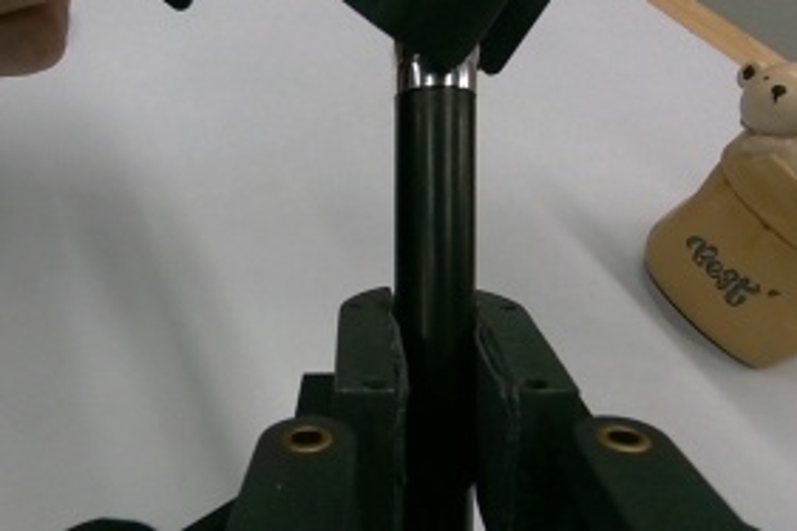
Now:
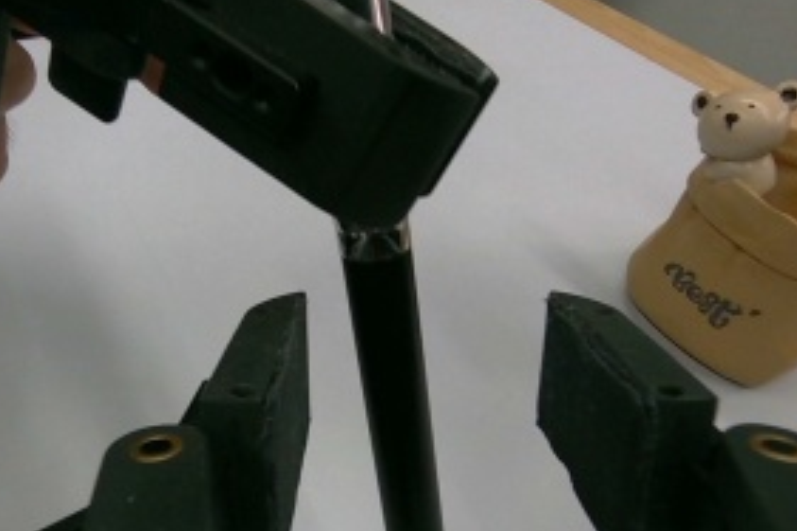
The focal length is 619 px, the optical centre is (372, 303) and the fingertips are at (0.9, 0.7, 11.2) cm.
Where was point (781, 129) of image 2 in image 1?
out of view
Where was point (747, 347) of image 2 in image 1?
[760, 327]
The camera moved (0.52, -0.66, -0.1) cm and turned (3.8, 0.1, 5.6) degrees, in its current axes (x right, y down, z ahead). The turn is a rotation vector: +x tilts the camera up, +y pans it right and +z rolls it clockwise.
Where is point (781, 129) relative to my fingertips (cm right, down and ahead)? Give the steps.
In image 1: out of view, so can't triangulate
Depth by eye: about 20.5 cm
Right of the camera: about 13.7 cm
Down from the camera: about -5.8 cm
Offset = (right, down, depth) - fingertips = (13.7, -5.8, 20.5) - (0.9, 0.7, 11.2) = (12.8, -6.5, 9.3) cm
Between the fingers? no
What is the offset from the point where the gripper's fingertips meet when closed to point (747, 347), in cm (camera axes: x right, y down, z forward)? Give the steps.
In image 1: (760, 327)
Lens distortion: small
Without the rotation = (760, 327) rotated by (-3.8, -0.1, -5.6) degrees = (762, 330)
Disparity in y = 330 - 347 = -17 px
Pixels from centre = 330 - 303 = 27 px
Depth = (focal length * move down - pixels from centre * move ahead) / disparity = (619 * (-0.66) - 27 * (-0.1)) / (-17) = (-408.54 - (-2.7)) / (-17) = -405.84 / (-17) = 23.9 cm
Right of the camera = (x - centre x) * depth / focal length = (747 - 372) * 23.9 / 619 = 14.5 cm
Down from the camera = (y - centre y) * depth / focal length = (347 - 303) * 23.9 / 619 = 1.7 cm
Offset = (right, down, depth) - fingertips = (14.5, 1.7, 23.9) - (0.9, 0.7, 11.2) = (13.6, 1.0, 12.7) cm
Between the fingers? no
